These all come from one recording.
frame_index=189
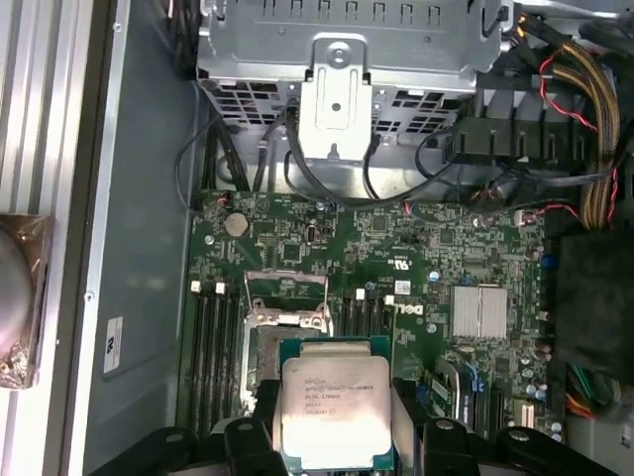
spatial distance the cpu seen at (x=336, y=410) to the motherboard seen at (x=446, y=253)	22 cm
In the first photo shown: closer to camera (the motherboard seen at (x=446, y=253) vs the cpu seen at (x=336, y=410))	the cpu
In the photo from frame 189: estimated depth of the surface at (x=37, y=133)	37 cm
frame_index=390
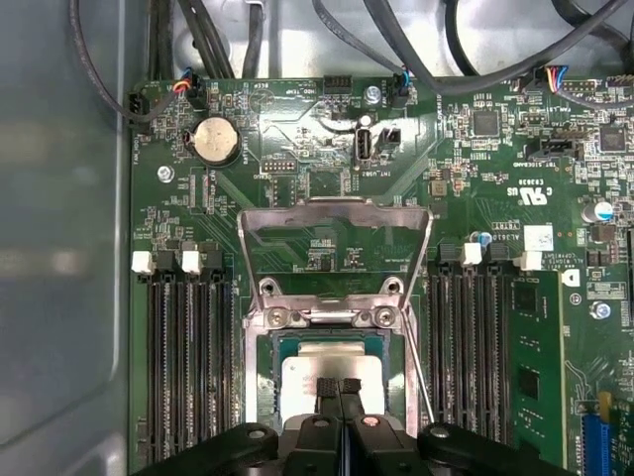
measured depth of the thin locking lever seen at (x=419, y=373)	17 cm
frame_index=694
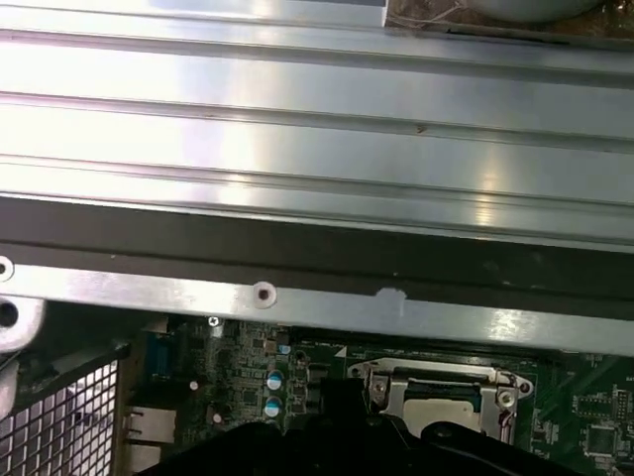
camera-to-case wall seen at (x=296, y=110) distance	25 cm
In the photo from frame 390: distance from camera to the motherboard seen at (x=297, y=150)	18 cm
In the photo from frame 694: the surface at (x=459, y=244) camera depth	7 cm
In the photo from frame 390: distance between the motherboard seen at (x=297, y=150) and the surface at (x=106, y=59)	9 cm
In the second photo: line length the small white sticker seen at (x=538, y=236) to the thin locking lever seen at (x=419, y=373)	8 cm
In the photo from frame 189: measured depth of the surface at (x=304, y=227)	34 cm
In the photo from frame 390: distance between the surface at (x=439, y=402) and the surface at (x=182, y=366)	11 cm
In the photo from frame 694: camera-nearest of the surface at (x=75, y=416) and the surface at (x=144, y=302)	the surface at (x=144, y=302)
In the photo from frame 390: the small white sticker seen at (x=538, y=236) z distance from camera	18 cm
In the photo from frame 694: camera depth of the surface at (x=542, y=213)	25 cm
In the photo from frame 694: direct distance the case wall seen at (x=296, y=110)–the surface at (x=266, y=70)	3 cm
